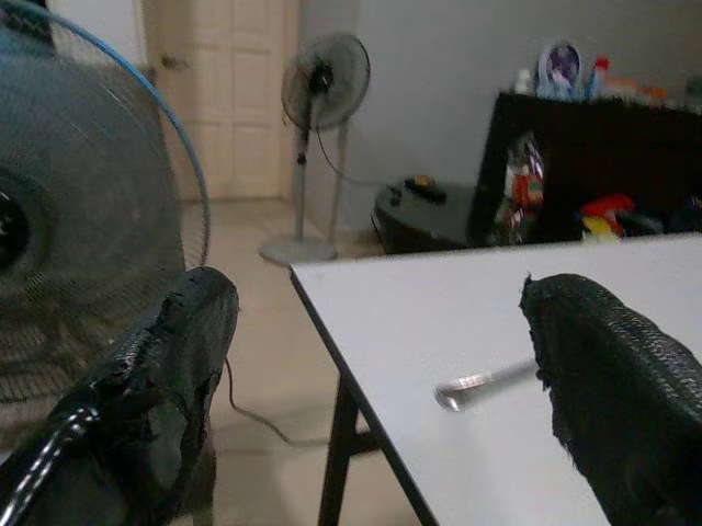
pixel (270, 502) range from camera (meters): 0.839
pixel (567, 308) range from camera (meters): 0.083
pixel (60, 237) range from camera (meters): 0.434
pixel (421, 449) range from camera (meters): 0.282
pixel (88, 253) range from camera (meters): 0.450
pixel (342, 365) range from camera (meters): 0.360
